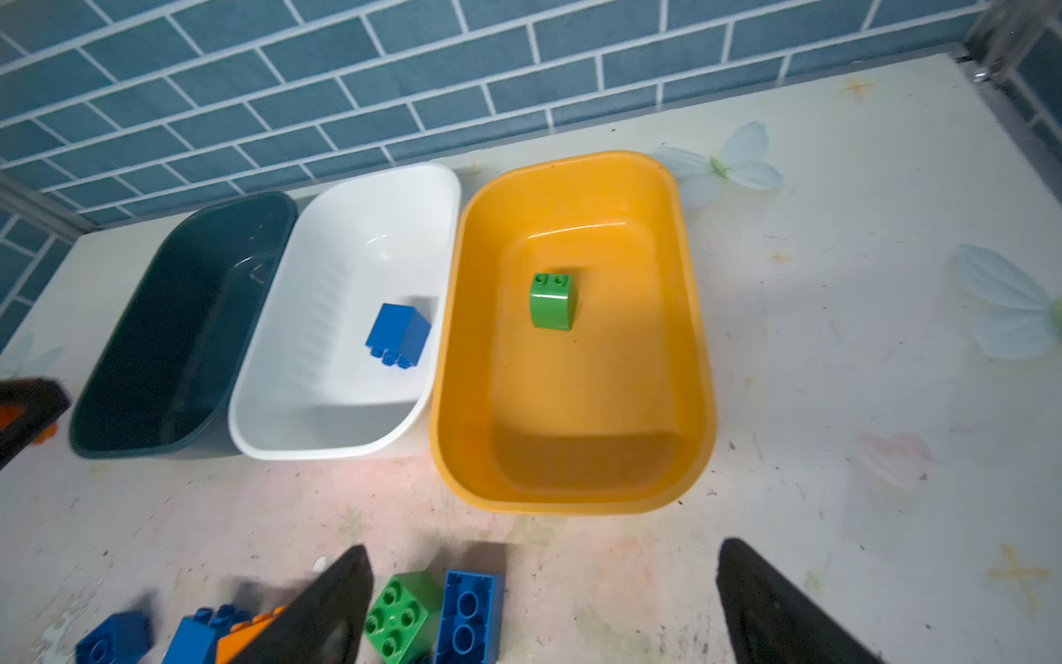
As a diptych made by cutting this image in two, which panel omits the part of the yellow tub at pixel (x=696, y=345), right or left? left
A case fits the single green brick at pixel (x=552, y=301) snugly. Would there be room to spare if the yellow tub at pixel (x=696, y=345) were put in it instead? no
